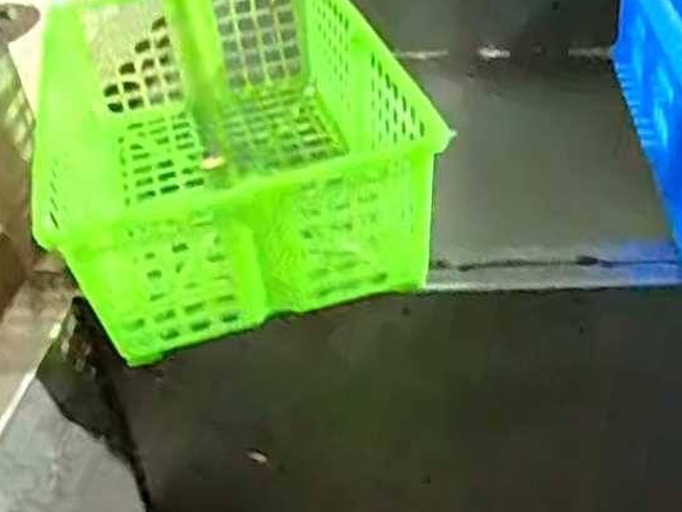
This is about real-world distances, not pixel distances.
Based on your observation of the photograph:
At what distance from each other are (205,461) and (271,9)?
382 millimetres

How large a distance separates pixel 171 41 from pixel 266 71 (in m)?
0.08

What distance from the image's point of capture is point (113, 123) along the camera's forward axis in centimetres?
72.3

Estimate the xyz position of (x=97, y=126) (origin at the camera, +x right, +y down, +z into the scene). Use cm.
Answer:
(-19.4, -10.3, 70.9)

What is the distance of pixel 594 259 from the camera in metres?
0.52

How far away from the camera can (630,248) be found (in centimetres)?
53.1

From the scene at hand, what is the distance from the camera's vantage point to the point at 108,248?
45.2 centimetres

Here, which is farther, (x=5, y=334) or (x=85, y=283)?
(x=5, y=334)

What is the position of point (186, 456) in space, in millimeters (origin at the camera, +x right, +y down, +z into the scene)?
(-130, 168, 755)

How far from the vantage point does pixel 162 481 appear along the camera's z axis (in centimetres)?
76.4

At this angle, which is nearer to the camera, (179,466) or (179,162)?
(179,162)

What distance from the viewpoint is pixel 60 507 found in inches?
20.36

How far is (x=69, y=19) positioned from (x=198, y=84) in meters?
0.11

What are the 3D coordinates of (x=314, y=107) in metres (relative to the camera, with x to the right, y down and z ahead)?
(-0.021, -0.119, 0.708)

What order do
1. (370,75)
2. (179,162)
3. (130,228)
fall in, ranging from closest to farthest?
(130,228) → (370,75) → (179,162)

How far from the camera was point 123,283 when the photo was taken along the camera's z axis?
1.528 ft

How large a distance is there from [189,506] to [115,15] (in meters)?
0.41

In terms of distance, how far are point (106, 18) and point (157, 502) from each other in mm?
403

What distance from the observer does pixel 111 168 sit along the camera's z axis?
2.180 ft

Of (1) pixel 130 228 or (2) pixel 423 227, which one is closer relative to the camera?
(1) pixel 130 228

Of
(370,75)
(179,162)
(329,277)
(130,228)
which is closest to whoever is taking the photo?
(130,228)

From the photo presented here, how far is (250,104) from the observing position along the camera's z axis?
0.73 metres

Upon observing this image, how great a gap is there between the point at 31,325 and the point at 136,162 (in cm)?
17.7
